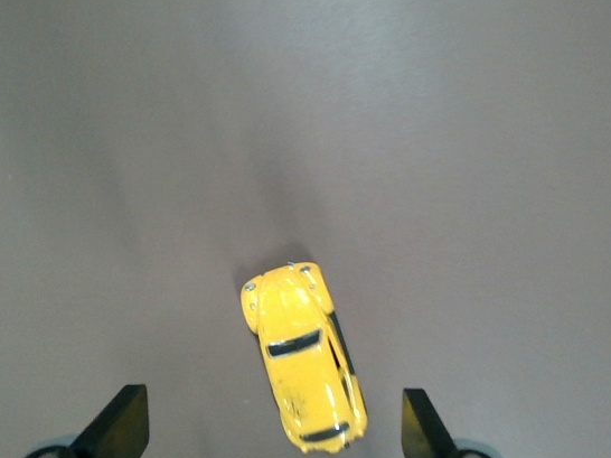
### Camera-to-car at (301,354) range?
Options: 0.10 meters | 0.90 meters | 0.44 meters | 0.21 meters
0.21 meters

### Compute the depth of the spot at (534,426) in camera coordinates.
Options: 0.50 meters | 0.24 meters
0.24 meters

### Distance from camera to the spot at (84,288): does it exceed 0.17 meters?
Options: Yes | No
Yes

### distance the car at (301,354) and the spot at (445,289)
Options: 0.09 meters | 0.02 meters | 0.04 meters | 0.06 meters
0.09 meters

